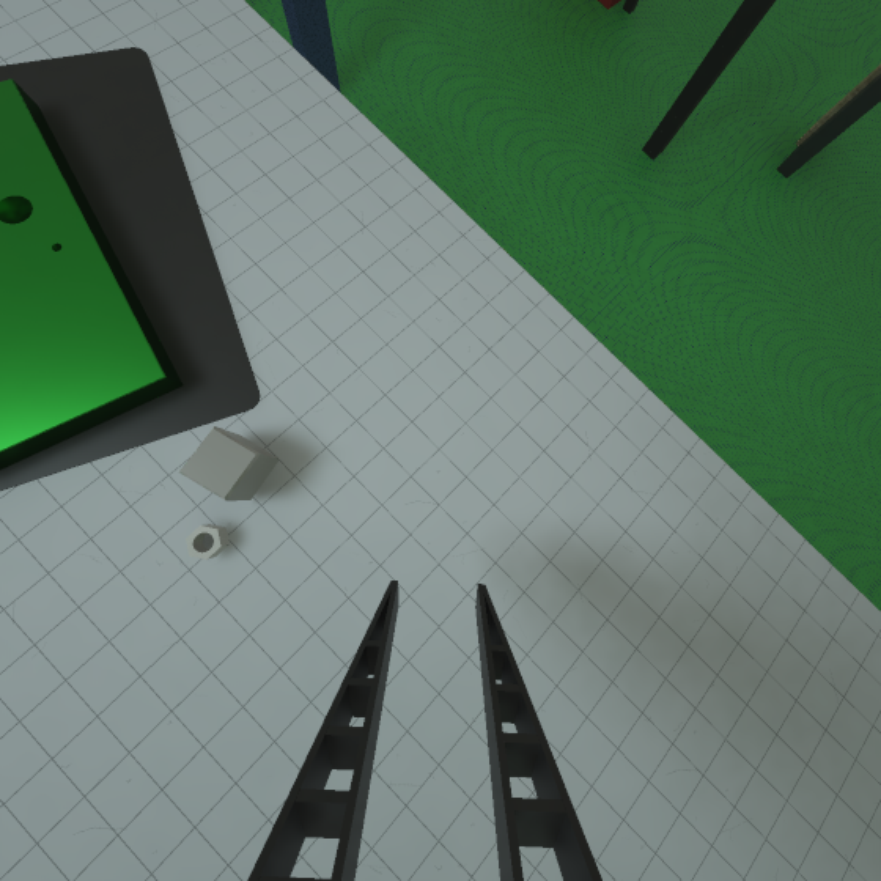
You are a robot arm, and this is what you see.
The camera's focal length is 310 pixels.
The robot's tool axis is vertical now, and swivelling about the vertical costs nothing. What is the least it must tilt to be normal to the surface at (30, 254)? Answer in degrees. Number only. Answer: 0
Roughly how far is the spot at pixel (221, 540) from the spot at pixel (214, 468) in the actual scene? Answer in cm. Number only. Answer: 4.3
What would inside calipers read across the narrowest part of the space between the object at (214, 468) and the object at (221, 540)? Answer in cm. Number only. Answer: 1.9
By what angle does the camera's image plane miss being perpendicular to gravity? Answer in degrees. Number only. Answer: 11
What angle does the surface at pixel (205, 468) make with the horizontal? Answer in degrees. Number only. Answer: 0
